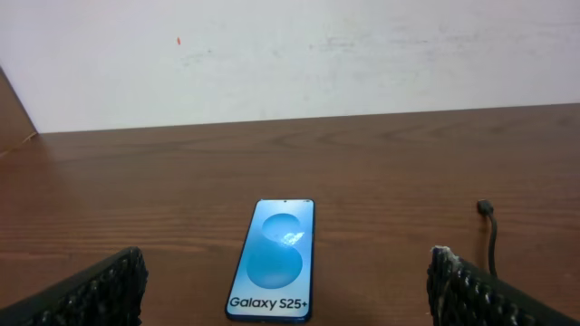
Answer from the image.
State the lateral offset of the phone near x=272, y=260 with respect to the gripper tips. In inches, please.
0.8 in left.
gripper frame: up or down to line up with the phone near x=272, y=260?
Down.
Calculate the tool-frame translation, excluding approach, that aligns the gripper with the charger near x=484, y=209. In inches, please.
9.0 in right, 5.1 in down.
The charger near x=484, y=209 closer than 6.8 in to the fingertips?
No.
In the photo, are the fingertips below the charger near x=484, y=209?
Yes.
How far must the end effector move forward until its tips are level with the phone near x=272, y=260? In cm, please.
Around 15.4 cm.
